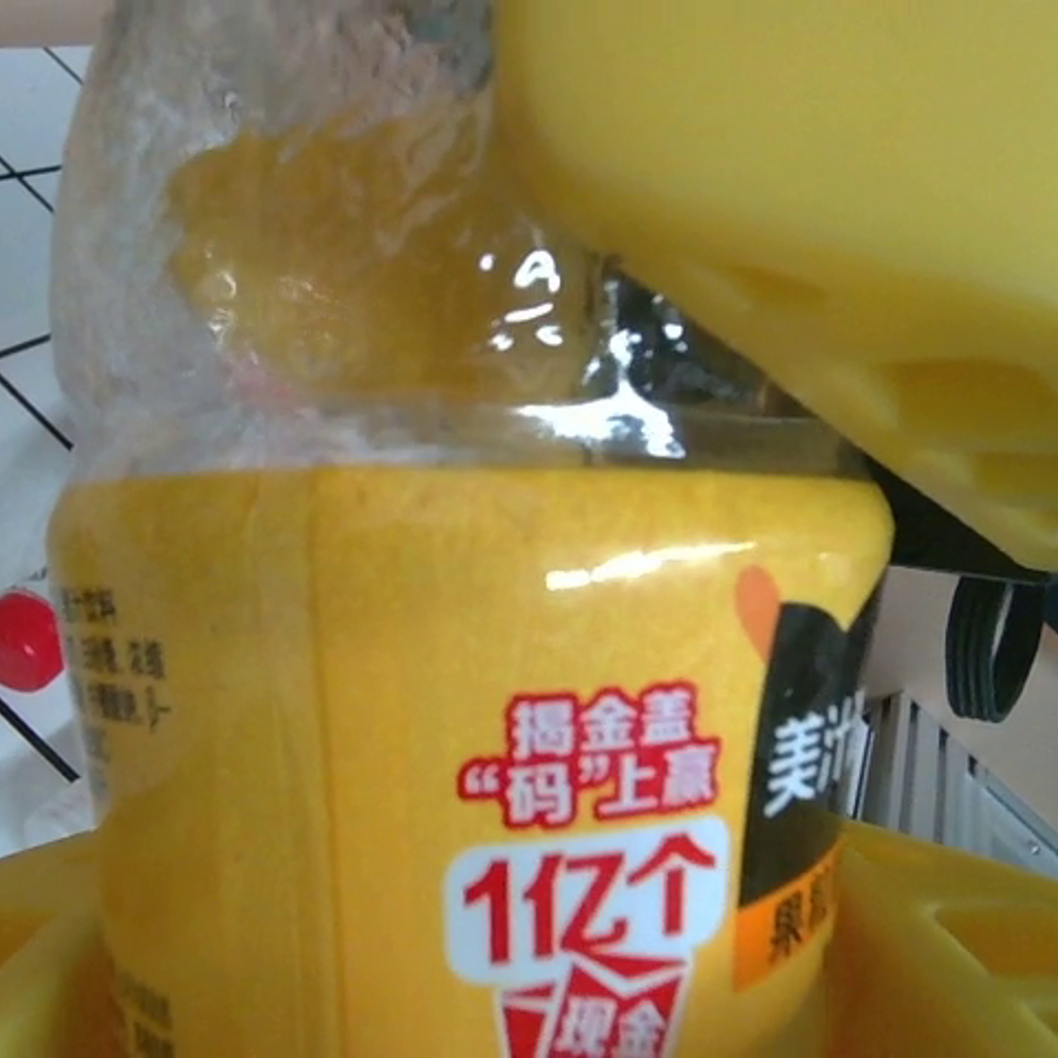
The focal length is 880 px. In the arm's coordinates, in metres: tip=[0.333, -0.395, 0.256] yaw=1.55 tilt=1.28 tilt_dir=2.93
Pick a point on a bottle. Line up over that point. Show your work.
Bottle: at (472, 611)
Where the gripper would land: (493, 851)
Offset right in the picture: about -0.030 m
Offset up in the picture: about -0.012 m (as if seen from straight overhead; perspective puts the point's pixel above the landing spot)
Picture right, in the arm's axes = (cos(yaw), sin(yaw)) = (cos(1.55), sin(1.55)) = (0.021, 1.000)
Picture up, in the arm's axes = (-sin(yaw), cos(yaw)) = (-1.000, 0.021)
Move = offset right * picture right + offset up * picture up = -0.030 * (0.021, 1.000) + (-0.012) * (-1.000, 0.021) = (0.011, -0.030) m
New position = tip + move = (0.333, -0.395) + (0.011, -0.030) = (0.344, -0.425) m
Length of the move = sqrt(0.011^2 + (-0.030)^2) = 0.032 m
Lined up before moving (within 0.02 m)? 0.032 >= 0.02, so no
